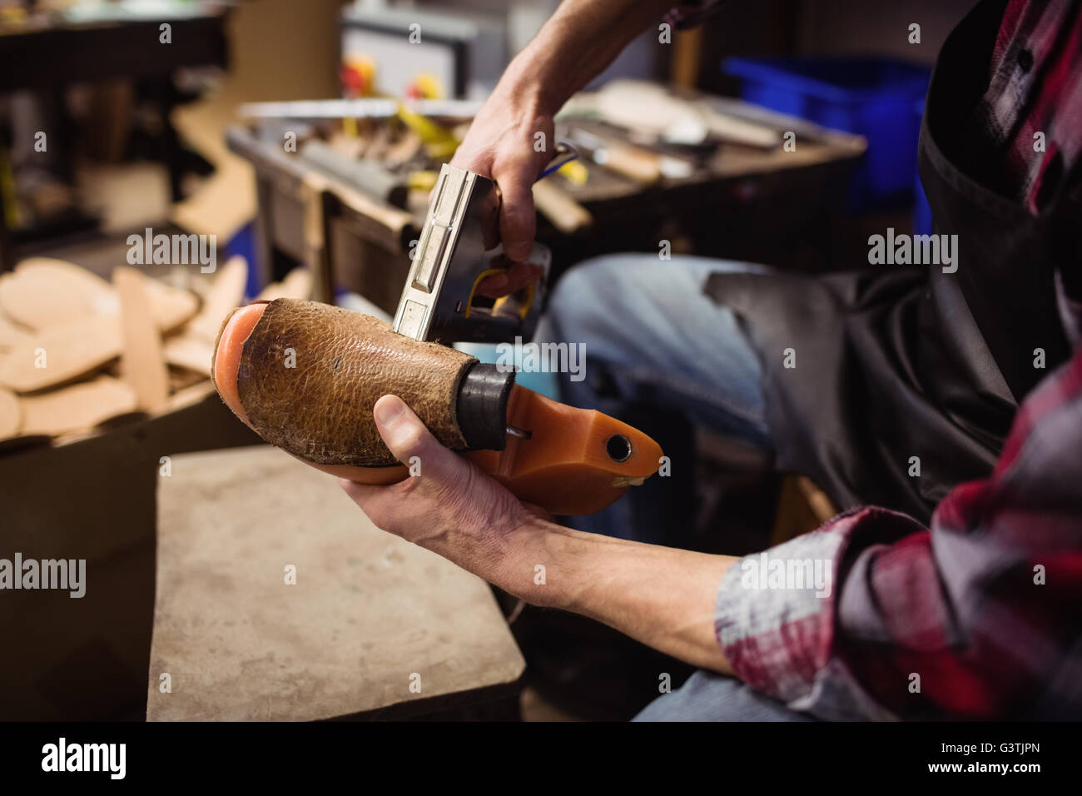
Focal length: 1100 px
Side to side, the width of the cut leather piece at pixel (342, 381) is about 99 millimeters.
